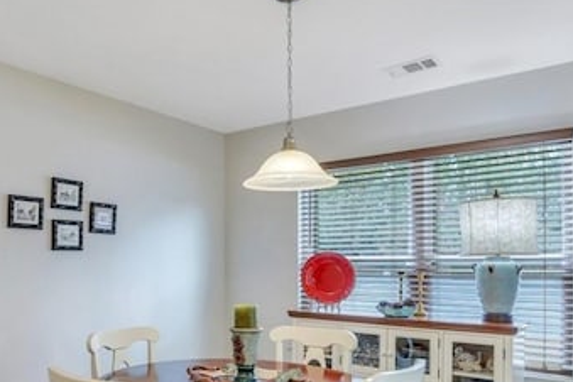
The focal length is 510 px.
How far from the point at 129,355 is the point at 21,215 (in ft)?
4.11

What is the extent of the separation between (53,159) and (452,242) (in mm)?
2608

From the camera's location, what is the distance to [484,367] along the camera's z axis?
9.80 feet

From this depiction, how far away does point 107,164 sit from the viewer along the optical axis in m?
3.38

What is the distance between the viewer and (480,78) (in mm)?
3551

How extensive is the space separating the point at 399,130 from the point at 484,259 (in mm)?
1025

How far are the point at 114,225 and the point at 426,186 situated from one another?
2133 mm

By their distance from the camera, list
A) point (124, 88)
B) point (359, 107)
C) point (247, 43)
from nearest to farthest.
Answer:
point (247, 43)
point (124, 88)
point (359, 107)

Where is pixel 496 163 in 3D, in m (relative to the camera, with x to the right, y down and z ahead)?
(1.25, -0.15, 3.53)

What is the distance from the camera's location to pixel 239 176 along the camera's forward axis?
4489 mm

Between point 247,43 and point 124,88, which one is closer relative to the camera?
point 247,43

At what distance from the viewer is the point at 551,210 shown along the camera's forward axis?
132 inches

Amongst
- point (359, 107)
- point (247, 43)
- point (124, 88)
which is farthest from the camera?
point (359, 107)

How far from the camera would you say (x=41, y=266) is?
2.85m

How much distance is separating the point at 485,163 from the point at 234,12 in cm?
194

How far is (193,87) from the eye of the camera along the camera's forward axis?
11.2 ft

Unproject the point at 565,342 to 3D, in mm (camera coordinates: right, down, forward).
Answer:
(1571, 892, 3244)

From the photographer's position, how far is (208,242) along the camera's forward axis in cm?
428

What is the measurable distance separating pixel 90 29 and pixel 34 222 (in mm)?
1141

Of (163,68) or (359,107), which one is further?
(359,107)

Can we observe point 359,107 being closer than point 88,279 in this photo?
No

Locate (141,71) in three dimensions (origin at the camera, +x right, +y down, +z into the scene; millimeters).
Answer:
(-883, -714, 3087)

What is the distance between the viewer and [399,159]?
380cm
